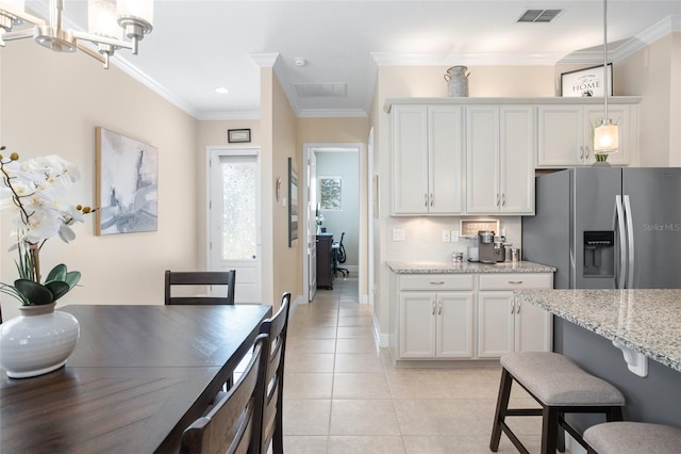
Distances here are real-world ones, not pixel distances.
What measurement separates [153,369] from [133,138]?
10.7 ft

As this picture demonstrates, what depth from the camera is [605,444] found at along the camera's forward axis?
3.48 feet

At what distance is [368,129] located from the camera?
493 centimetres

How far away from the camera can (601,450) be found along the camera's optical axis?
1.07 m

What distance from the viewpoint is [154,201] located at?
3965 millimetres

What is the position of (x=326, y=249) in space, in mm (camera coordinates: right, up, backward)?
(-264, -421, -6207)

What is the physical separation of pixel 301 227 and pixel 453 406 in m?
3.32

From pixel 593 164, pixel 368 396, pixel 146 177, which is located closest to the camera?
pixel 368 396

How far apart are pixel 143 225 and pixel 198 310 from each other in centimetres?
242

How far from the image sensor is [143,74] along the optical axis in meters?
3.68

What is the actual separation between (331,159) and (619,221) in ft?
20.0

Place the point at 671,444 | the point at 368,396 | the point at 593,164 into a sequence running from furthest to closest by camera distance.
the point at 593,164 → the point at 368,396 → the point at 671,444

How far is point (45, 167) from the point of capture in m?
1.04

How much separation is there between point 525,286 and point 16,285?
314 centimetres

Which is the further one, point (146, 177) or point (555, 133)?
point (146, 177)

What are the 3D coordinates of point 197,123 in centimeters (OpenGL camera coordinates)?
(-216, 156, -508)

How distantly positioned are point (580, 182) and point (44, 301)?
3209mm

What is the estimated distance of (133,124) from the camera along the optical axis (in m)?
3.62

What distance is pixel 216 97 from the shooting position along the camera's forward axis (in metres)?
4.47

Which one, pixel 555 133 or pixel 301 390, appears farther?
pixel 555 133

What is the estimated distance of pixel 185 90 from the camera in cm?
421

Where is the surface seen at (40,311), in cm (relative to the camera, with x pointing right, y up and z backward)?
(-97, -27, -109)
